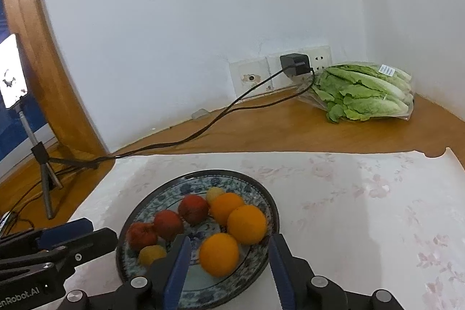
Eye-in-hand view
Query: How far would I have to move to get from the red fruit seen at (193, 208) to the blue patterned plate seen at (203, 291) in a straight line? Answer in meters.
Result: ~0.084 meters
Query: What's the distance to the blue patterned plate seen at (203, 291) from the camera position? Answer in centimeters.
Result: ~17.5 centimeters
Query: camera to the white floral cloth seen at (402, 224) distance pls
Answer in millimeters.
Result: ~170 millimeters
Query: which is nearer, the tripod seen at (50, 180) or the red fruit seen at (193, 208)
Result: the red fruit
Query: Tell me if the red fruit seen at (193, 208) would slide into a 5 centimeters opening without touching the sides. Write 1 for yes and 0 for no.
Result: 1
